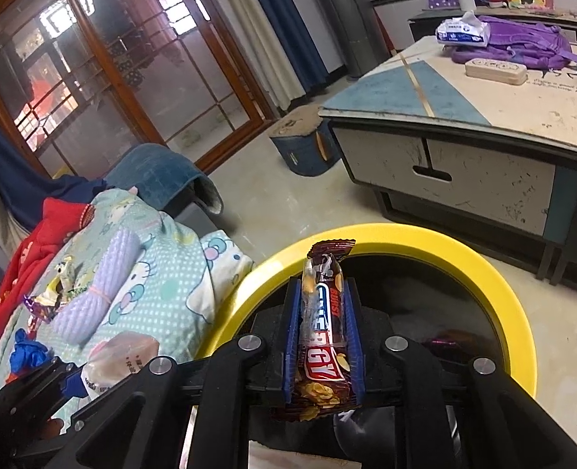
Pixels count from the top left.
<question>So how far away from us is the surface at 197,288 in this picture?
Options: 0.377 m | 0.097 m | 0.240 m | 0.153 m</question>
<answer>0.240 m</answer>
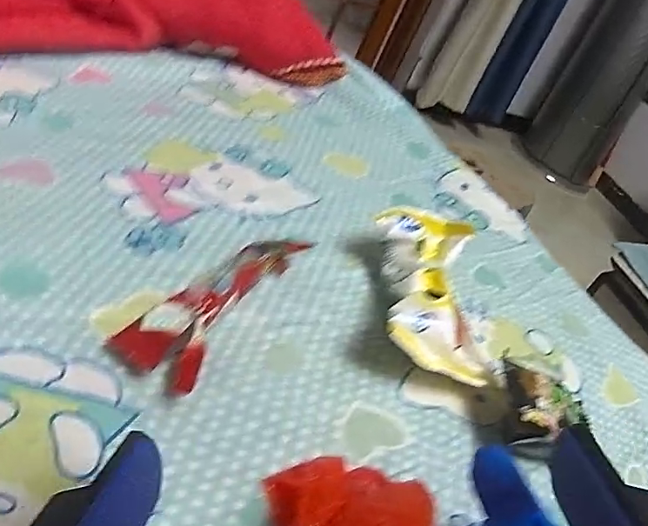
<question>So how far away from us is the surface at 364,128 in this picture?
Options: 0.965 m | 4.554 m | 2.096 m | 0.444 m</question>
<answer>0.444 m</answer>
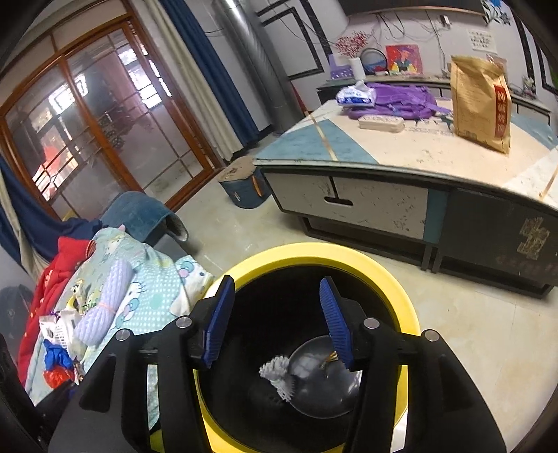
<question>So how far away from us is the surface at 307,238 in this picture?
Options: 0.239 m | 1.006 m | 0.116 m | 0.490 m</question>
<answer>1.006 m</answer>
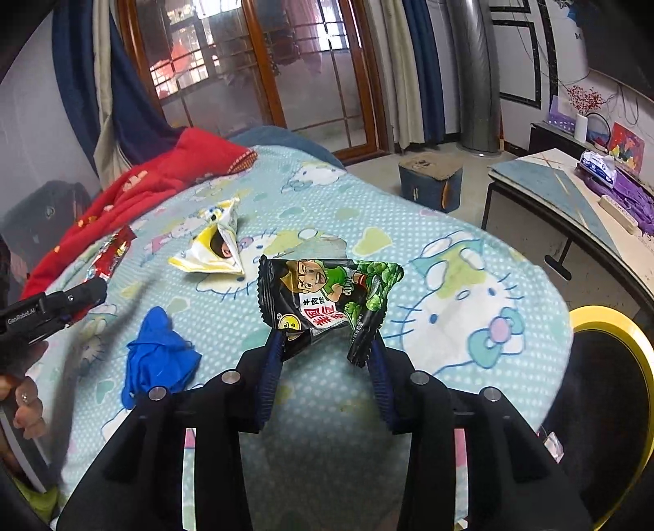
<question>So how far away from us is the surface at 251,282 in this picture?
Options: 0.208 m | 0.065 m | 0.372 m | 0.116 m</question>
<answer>0.208 m</answer>
